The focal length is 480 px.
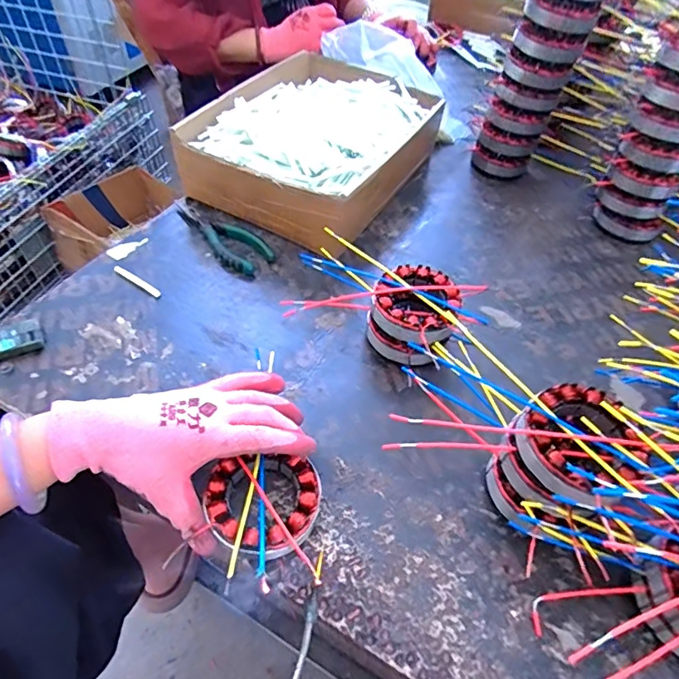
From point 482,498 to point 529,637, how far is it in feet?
0.33

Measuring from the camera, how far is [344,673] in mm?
654

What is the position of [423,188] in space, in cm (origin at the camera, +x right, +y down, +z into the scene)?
(12.2, -22.0, 70.2)

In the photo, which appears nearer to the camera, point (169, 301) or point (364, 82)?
point (169, 301)

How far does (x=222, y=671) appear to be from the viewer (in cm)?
77.5

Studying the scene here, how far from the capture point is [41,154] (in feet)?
3.41

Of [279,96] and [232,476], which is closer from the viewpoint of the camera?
[232,476]

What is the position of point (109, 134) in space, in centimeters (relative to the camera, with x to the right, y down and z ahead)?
(-55.7, -49.9, 117.3)

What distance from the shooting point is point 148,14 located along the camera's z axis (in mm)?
887

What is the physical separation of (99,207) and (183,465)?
1000mm

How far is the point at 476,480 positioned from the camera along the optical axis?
1.365ft

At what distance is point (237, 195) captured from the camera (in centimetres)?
57.9

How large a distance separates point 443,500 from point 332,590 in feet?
0.38

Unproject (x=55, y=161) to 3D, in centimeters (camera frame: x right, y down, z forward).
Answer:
(-62.5, -39.1, 106.2)

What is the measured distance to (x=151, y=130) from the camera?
4.182ft

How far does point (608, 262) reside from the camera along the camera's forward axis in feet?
2.04

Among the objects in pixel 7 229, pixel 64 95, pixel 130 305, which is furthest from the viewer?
pixel 64 95

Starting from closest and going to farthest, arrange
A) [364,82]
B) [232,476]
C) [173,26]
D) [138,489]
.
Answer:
1. [138,489]
2. [232,476]
3. [364,82]
4. [173,26]

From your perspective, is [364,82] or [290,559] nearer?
[290,559]

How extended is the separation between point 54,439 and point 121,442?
0.132 feet

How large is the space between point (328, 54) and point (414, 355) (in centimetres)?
54.5

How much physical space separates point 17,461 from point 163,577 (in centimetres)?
43.2

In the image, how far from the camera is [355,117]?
65.3 cm
